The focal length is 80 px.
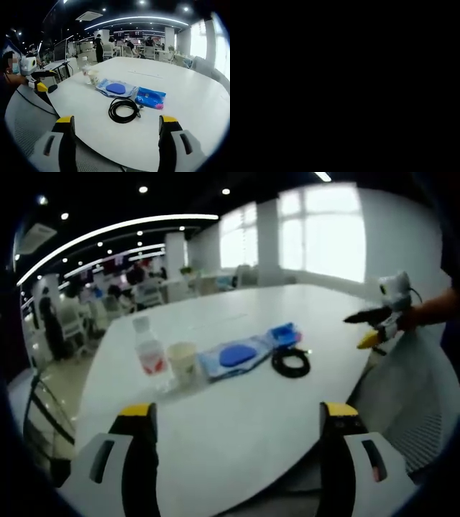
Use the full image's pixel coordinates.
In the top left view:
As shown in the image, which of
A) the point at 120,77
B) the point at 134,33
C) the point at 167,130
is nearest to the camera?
the point at 167,130

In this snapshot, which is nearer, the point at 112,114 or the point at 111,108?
the point at 112,114

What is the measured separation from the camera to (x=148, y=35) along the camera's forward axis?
181.97 inches

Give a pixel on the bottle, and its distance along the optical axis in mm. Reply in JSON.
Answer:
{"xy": [85, 68], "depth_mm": 429}

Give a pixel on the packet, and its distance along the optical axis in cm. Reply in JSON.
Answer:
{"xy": [151, 97], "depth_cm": 30.6}

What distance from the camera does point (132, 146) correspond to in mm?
157

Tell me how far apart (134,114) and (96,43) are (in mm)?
3909

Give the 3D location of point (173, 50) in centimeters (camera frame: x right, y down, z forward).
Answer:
(255.8, -154.2, 246.1)

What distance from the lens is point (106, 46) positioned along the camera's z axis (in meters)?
2.780

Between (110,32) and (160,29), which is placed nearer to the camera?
(160,29)

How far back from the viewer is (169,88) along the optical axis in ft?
1.245

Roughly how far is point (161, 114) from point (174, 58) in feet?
9.999

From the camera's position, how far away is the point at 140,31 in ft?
8.163

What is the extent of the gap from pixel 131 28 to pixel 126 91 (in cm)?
628.6

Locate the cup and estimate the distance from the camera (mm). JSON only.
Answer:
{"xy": [93, 76], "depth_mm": 417}

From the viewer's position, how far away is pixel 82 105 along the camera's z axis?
0.312 meters

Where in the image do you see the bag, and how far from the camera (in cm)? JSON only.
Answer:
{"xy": [115, 88], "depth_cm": 39.5}

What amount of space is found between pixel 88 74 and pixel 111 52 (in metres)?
2.796

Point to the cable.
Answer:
(124, 110)

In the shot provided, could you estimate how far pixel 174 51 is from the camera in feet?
7.814

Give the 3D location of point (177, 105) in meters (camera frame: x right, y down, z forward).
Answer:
(0.287, 0.100, 0.261)

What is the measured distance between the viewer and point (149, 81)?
0.473 meters
